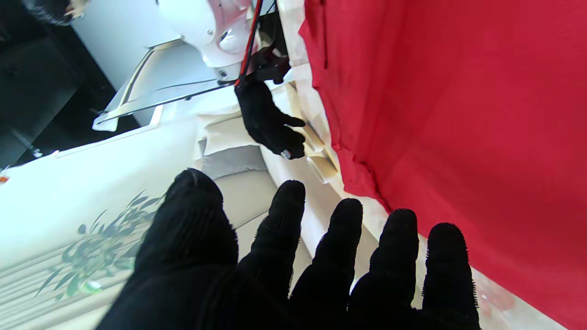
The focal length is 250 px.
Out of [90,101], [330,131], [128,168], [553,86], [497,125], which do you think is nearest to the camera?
[553,86]

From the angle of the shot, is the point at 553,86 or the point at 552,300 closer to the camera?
the point at 553,86

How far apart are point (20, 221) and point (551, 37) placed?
3.831 ft

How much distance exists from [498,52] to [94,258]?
2.786 feet

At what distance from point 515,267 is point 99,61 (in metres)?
2.821

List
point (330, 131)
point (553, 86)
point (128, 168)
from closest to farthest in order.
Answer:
point (553, 86)
point (330, 131)
point (128, 168)

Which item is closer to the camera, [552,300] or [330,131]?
[552,300]

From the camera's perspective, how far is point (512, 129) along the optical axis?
177 mm

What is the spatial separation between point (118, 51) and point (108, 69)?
21.9cm

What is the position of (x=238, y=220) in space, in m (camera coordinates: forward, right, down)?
(0.630, -0.146, 0.129)

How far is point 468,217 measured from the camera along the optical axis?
0.820 ft

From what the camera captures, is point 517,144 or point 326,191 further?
point 326,191

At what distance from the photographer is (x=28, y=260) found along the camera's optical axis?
0.647 metres

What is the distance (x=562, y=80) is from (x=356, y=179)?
0.399 meters

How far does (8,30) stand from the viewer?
158.5 centimetres

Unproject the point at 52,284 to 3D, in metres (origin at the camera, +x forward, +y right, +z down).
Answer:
(0.591, -0.586, 0.277)

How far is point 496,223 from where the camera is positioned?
0.219 meters

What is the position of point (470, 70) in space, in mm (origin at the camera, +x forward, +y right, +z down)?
(193, 135, -76)

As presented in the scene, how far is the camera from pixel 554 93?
0.477 feet

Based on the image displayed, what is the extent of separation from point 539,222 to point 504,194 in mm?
30

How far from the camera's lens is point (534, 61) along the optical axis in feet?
0.490

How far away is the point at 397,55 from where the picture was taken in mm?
271

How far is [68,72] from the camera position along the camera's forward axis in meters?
1.949
